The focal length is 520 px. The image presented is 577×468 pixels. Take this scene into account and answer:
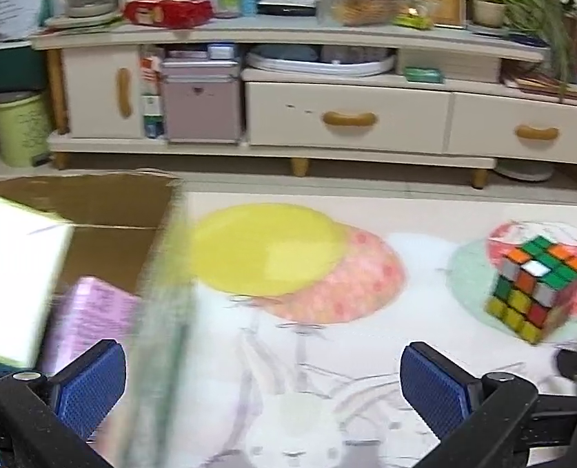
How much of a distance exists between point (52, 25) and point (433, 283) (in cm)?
127.2

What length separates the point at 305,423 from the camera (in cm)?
27.0

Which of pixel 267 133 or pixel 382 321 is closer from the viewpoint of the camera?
pixel 382 321

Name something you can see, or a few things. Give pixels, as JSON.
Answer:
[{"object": "cardboard box", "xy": [33, 195]}]

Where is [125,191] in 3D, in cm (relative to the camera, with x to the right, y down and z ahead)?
(-10.5, -2.7, 32.1)

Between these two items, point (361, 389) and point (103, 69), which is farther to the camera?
point (103, 69)

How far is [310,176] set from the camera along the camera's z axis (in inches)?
54.11

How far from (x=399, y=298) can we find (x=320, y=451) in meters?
0.138

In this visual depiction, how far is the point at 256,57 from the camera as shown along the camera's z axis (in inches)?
49.87

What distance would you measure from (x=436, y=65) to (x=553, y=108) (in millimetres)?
360

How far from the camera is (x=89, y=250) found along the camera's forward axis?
33.6 centimetres

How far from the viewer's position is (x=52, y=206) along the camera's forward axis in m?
0.321

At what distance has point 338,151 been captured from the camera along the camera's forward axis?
133.3 cm

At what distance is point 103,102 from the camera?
1282 mm

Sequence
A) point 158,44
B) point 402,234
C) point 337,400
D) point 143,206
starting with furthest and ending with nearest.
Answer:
point 158,44 → point 402,234 → point 143,206 → point 337,400

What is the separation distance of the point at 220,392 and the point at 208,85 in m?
1.062

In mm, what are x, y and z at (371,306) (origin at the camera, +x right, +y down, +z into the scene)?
(57, 50, 349)

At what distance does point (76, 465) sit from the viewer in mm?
66
